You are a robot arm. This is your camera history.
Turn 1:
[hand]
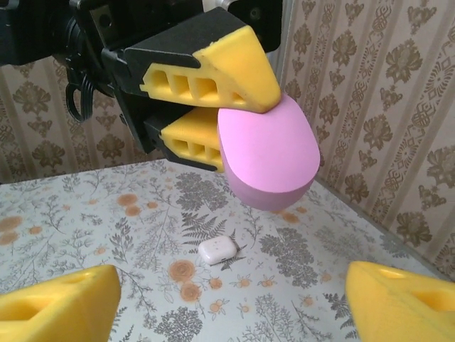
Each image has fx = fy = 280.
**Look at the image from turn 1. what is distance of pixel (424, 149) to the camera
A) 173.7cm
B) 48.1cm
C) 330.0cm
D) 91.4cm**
B

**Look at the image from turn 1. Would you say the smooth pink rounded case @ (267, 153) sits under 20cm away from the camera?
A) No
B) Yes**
B

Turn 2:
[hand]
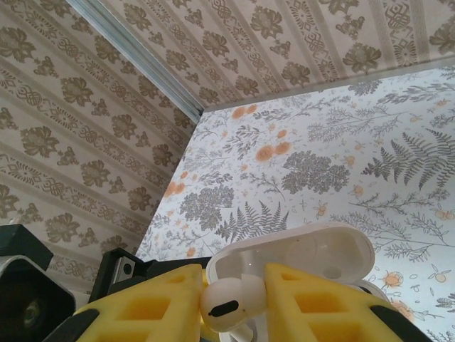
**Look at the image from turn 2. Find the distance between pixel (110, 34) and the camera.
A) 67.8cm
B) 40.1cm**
A

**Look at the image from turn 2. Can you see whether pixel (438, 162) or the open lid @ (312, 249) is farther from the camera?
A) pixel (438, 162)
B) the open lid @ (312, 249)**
A

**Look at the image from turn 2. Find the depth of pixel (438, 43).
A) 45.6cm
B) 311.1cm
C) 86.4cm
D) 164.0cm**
A

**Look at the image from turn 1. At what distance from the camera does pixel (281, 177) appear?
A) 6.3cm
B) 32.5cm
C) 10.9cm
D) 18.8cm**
C

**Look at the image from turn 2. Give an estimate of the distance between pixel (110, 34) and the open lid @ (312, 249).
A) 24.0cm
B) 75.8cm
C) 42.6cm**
B

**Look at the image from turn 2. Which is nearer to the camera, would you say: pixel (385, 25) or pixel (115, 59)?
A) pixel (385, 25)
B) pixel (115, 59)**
A

